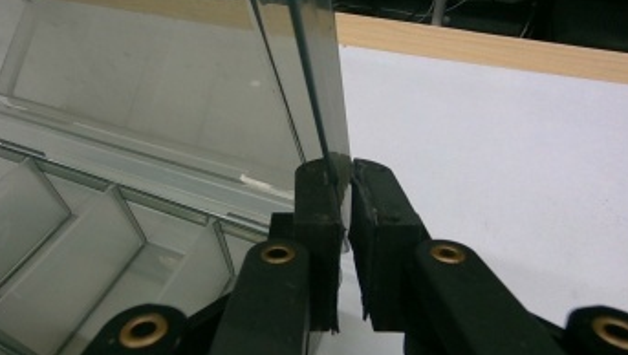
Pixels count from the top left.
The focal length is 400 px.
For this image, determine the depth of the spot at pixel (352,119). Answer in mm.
Around 251 mm.
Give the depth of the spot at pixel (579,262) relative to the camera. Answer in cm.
Around 17.8 cm.
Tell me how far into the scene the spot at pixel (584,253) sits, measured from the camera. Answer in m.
Around 0.181 m.
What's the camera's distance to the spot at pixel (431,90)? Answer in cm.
Around 26.8 cm.
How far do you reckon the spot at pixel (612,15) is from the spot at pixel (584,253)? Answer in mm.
Around 850 mm.
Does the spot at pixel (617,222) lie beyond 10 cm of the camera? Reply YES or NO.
YES.
